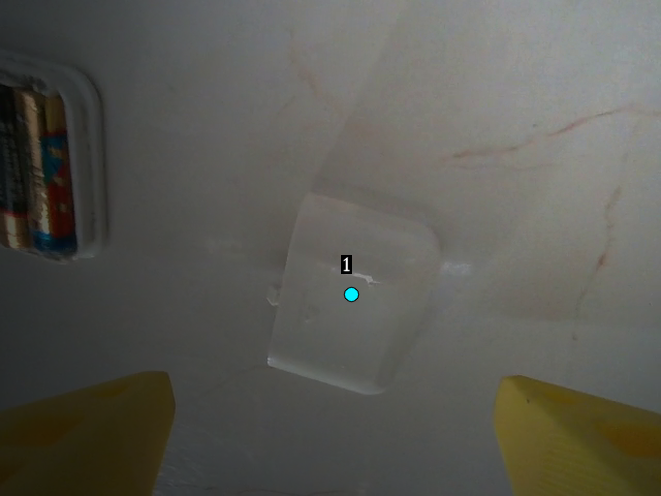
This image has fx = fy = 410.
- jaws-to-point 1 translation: 0.4 centimeters right, 1.4 centimeters up, 2.0 centimeters forward.
